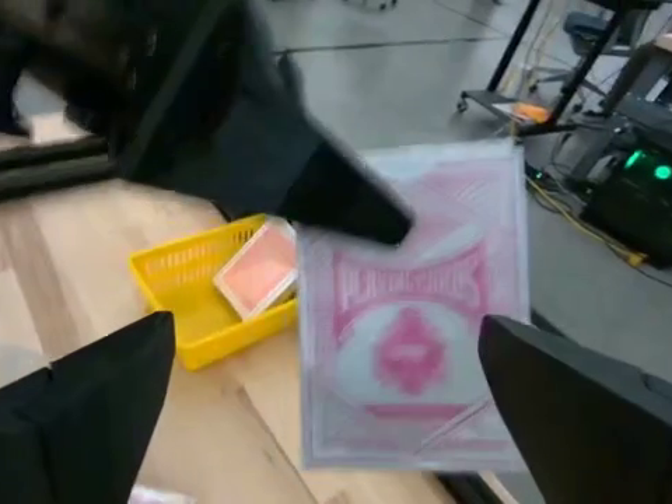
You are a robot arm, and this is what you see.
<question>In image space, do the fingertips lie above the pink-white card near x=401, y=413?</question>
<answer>Yes.</answer>
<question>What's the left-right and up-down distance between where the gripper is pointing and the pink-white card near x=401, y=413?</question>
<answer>Right 2.2 centimeters and down 3.2 centimeters.</answer>
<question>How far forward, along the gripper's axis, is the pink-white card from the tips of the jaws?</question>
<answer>0.9 centimeters.</answer>
